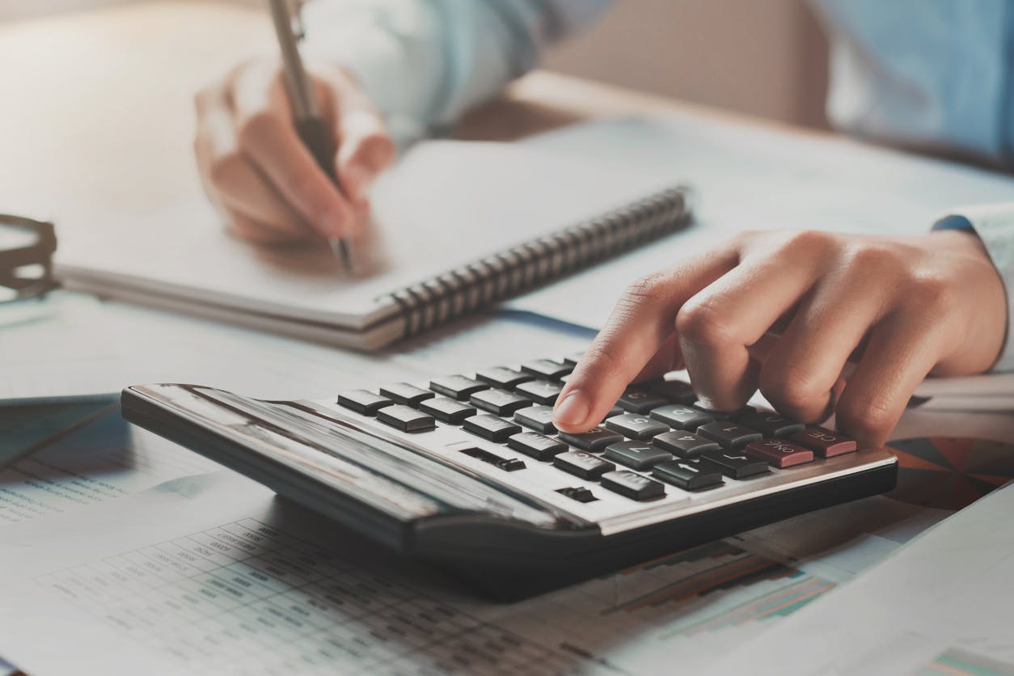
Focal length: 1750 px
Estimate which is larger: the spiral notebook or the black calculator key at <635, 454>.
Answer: the spiral notebook
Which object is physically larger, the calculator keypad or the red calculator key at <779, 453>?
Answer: the calculator keypad
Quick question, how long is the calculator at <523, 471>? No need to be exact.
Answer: 0.19 m
